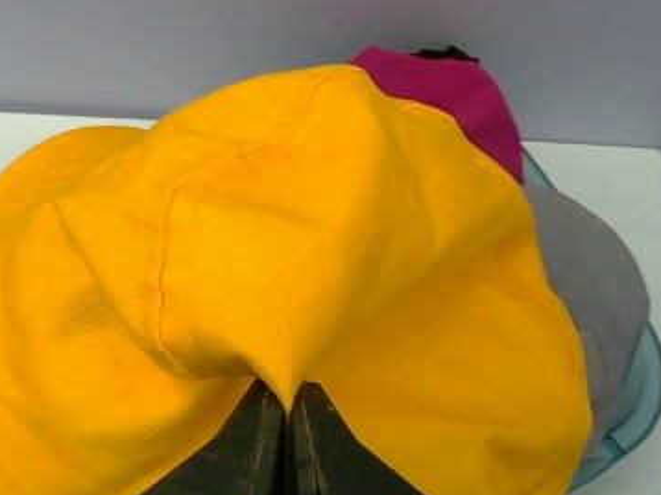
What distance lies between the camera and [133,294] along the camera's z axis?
5.89 inches

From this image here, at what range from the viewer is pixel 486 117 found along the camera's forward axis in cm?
51.7

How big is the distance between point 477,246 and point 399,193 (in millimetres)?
30

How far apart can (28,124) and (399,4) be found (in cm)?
35.8

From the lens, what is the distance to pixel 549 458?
17.6cm

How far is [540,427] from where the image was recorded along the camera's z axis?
174 millimetres

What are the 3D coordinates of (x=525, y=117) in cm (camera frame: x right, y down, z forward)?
(18.2, -12.1, 70.0)

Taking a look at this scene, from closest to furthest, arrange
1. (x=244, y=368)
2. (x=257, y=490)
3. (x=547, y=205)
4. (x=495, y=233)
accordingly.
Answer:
(x=257, y=490) → (x=244, y=368) → (x=495, y=233) → (x=547, y=205)

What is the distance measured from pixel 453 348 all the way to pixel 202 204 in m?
0.069

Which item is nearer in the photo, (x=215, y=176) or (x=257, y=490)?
(x=257, y=490)

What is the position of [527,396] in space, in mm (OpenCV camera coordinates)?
(47, 36, 176)

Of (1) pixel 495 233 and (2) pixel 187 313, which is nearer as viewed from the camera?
(2) pixel 187 313

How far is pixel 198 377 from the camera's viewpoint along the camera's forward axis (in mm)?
148

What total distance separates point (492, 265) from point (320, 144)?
0.188 feet

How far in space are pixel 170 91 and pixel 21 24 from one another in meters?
0.138

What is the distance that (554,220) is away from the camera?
0.469 meters

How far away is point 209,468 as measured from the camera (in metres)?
0.091

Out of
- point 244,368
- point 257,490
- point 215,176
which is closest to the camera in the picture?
point 257,490

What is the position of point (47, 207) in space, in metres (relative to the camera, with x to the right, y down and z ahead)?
(-0.069, -0.010, 0.173)

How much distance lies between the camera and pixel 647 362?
515mm

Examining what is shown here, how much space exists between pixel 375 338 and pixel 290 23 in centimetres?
48.9

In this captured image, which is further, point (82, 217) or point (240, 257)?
point (82, 217)

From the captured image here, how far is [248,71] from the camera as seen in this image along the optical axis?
65.2 centimetres
